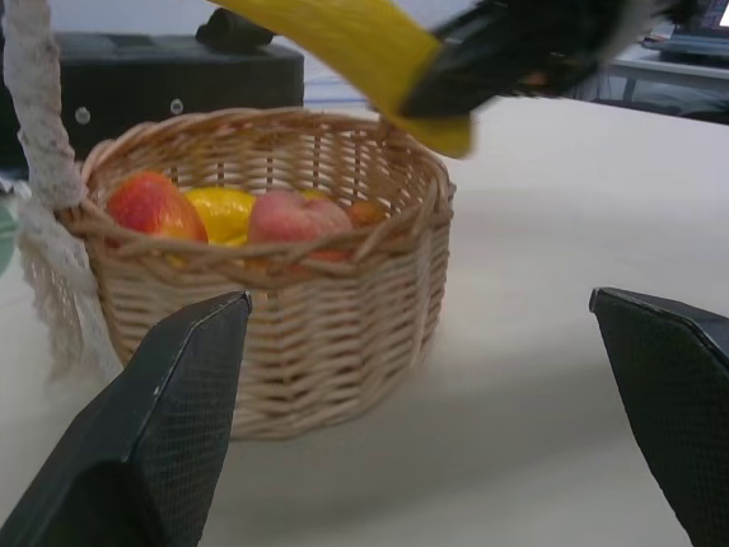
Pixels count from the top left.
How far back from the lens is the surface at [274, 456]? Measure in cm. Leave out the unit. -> 22.8
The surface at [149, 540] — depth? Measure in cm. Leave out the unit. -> 6.0
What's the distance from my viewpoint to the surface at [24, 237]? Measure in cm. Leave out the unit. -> 21.4
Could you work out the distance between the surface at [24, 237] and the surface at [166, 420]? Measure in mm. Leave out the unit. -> 196
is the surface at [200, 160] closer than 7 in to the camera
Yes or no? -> No
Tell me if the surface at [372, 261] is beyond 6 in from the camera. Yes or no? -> Yes
